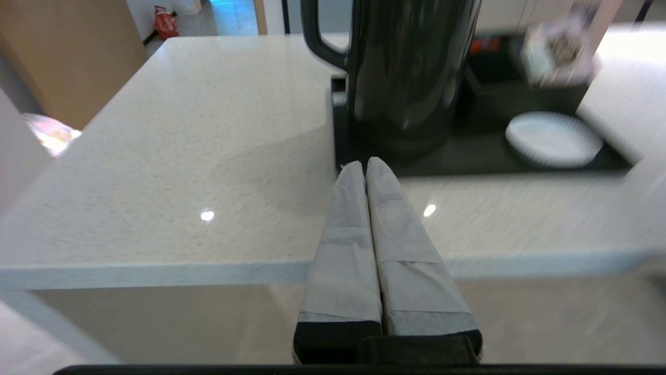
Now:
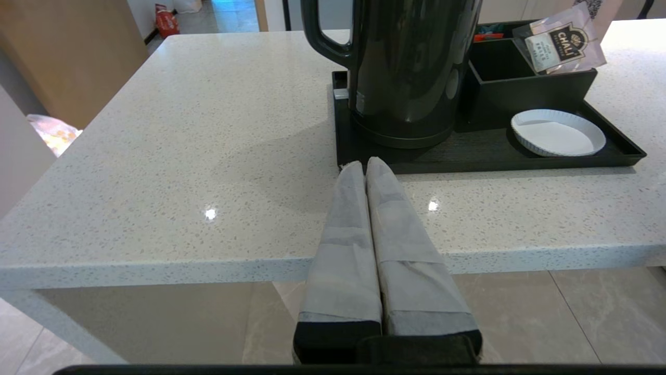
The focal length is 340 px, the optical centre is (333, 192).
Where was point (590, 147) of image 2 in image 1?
[584, 153]
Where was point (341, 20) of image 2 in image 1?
[340, 23]
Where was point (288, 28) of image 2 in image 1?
[287, 31]
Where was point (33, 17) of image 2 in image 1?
[31, 17]
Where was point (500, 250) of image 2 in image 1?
[496, 254]
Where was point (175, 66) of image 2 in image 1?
[174, 68]
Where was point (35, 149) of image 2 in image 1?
[31, 150]
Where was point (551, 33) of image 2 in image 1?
[547, 42]
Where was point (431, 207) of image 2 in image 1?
[427, 211]
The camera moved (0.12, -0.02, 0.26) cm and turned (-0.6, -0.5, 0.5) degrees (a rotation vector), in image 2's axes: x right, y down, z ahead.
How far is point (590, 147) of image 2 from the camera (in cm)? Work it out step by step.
In image 1: (584, 153)
Lens distortion: small
Corrected for the turn = (584, 153) rotated by (0.6, 0.5, -0.5) degrees = (589, 147)
Parallax in x = 589 - 590 = -1 px, too small to triangulate
Estimated depth ≈ 41.4 cm
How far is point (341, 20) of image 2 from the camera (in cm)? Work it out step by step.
In image 1: (340, 23)
Lens distortion: small
Corrected for the turn = (340, 23) rotated by (0.6, 0.5, -0.5) degrees = (342, 18)
Parallax in y = 18 - 20 = -2 px, too small to triangulate
Estimated depth ≈ 170.2 cm
